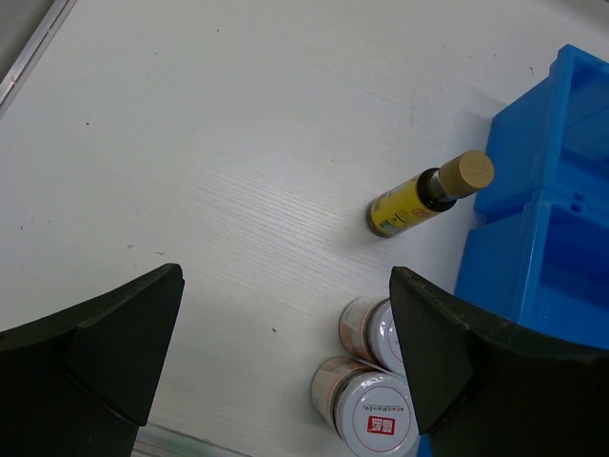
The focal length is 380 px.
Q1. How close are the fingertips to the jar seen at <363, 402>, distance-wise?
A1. 6.5 in.

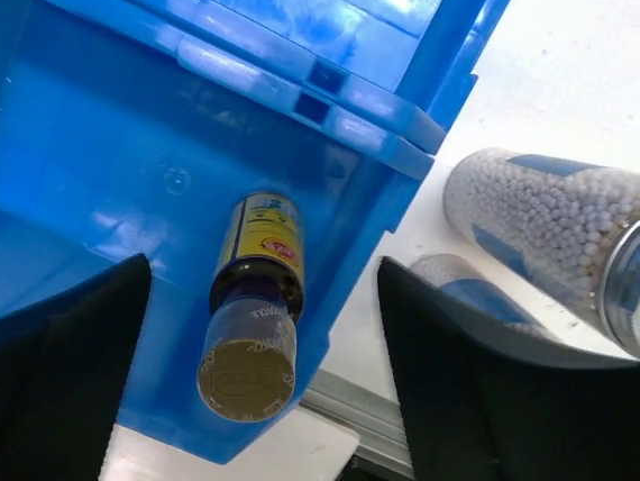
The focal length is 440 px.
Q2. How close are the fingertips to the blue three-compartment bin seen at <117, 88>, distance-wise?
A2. 6.3 in.

